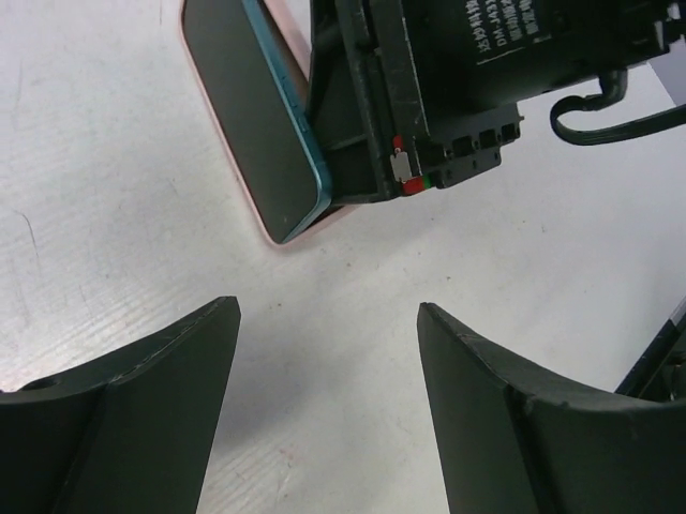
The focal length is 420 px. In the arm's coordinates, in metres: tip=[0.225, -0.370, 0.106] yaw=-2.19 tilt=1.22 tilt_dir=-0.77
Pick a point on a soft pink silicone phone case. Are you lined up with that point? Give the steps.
Soft pink silicone phone case: pixel (298, 43)
Where the gripper would land if it went straight down: (270, 338)
Error right in the image ≈ -0.014 m, after correcting for the viewing angle (in raw pixels, the point is right of the landing spot)
Error up in the image ≈ 0.121 m
Image right, in the arm's axes = (cos(yaw), sin(yaw)) = (cos(-2.19), sin(-2.19)) = (-0.580, -0.814)
Image up, in the arm's axes = (-sin(yaw), cos(yaw)) = (0.814, -0.580)
Move = error right · image right + error up · image up = -0.014 · (-0.580, -0.814) + 0.121 · (0.814, -0.580) = (0.107, -0.059) m
Goal = tip + move = (0.225, -0.370) + (0.107, -0.059) = (0.332, -0.429) m
Length of the move = √(0.107² + (-0.059)²) = 0.122 m
Lined up (within 0.02 m)? 0.122 ≥ 0.02, so no
